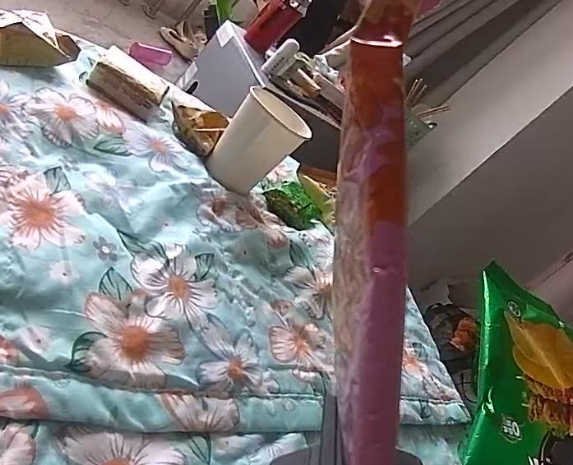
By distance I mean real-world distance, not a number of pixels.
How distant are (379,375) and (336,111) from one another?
4.327ft

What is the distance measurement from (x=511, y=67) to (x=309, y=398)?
142.5 centimetres

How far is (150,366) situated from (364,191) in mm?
229

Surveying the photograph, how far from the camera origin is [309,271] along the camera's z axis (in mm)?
462

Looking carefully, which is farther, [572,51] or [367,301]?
[572,51]

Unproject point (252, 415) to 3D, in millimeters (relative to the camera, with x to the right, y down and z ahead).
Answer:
(-23, 115, 305)

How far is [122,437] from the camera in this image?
0.237 meters

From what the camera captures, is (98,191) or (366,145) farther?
(98,191)

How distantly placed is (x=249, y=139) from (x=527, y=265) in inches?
65.57

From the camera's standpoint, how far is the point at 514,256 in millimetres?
1844

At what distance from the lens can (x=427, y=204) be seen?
4.975 feet

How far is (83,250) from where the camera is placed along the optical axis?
0.291 m

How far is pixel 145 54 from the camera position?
172.9 centimetres

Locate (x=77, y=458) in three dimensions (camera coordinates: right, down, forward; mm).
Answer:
(-103, 104, 211)

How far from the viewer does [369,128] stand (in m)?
0.084

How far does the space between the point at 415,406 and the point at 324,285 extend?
0.139 metres

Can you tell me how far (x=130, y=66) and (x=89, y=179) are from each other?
0.536 feet

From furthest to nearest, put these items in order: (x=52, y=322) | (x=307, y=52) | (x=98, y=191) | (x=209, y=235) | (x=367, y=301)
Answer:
1. (x=307, y=52)
2. (x=209, y=235)
3. (x=98, y=191)
4. (x=52, y=322)
5. (x=367, y=301)

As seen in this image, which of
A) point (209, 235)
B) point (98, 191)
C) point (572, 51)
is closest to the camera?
point (98, 191)

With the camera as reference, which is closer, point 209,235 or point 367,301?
point 367,301

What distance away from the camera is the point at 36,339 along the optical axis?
23.4 centimetres

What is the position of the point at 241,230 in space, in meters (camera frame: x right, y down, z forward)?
(-0.039, -0.002, 0.434)

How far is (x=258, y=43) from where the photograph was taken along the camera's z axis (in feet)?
4.127
